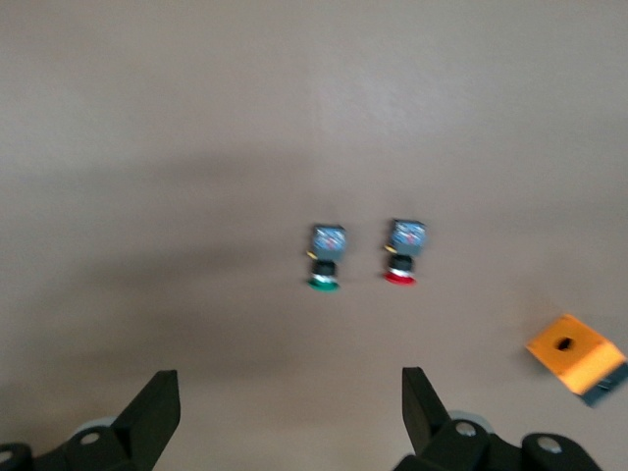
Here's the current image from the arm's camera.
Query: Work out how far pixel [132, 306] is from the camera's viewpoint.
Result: approx. 0.49 m
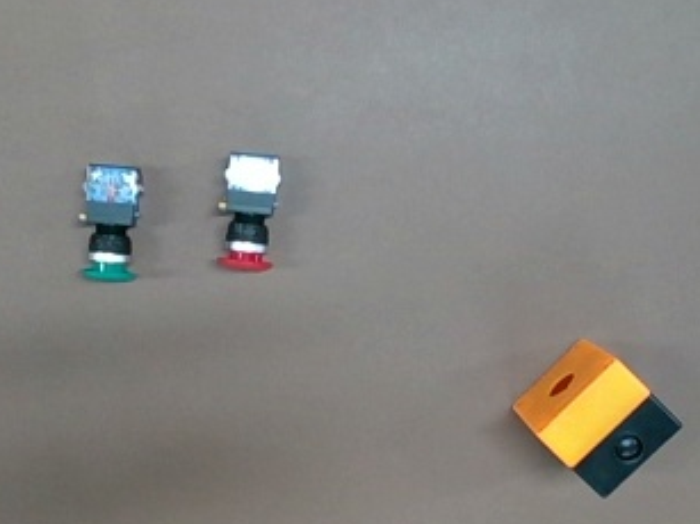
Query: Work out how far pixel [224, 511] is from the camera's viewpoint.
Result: approx. 0.65 m
